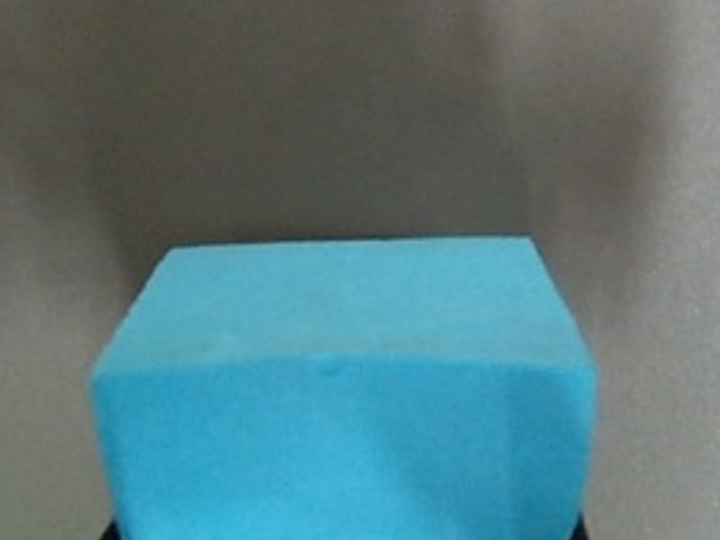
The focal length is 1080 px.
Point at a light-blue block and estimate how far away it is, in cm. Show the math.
Location: (347, 425)
Opposite edges: (116, 517), (578, 512)
Span in pixels = √((578 − 116)² + (517 − 512)²) = 462 px
Physical span ≈ 5.6 cm
Depth = focal length × physical span ÷ span in pixels = 1080 × 5.6 ÷ 462 = 13.1 cm
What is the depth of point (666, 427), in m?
0.187
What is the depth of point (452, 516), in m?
0.131
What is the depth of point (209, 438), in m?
0.127
